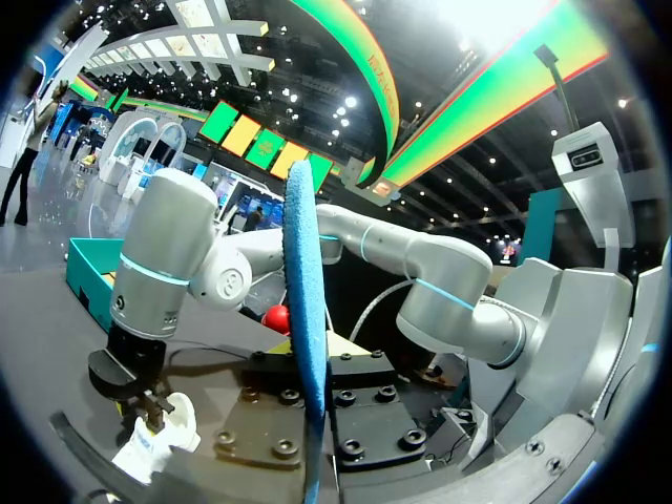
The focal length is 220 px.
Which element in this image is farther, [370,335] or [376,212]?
[370,335]

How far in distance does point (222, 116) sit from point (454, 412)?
896.2cm

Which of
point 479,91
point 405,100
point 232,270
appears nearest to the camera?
point 232,270

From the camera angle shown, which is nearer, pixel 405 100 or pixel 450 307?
pixel 450 307

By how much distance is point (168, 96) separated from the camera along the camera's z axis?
568.9 centimetres

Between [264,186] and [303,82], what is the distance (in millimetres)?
3574

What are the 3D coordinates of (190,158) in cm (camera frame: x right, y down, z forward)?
(-479.3, -323.6, 629.3)

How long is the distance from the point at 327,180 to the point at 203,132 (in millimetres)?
4880

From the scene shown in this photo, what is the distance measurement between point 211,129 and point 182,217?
27.345 ft

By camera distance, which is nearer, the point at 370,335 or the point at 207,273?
the point at 207,273

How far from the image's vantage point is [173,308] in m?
0.202

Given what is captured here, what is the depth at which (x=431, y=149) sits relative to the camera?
4613 mm

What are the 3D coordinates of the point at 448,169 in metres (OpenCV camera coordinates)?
(3.782, -2.488, 5.831)

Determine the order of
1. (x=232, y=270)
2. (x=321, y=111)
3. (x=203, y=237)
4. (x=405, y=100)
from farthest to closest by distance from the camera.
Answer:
(x=321, y=111)
(x=405, y=100)
(x=232, y=270)
(x=203, y=237)

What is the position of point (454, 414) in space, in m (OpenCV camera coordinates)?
(0.637, 0.822, 0.742)

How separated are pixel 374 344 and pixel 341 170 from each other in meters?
6.285

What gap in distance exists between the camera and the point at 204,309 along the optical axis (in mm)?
806

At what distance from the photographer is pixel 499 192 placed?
535.6cm

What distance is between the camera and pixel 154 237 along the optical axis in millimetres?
175

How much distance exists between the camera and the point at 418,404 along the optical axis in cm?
200.7

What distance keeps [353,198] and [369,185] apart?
5.280 metres

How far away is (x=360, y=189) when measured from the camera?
7.260m

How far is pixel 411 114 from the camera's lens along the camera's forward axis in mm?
4684
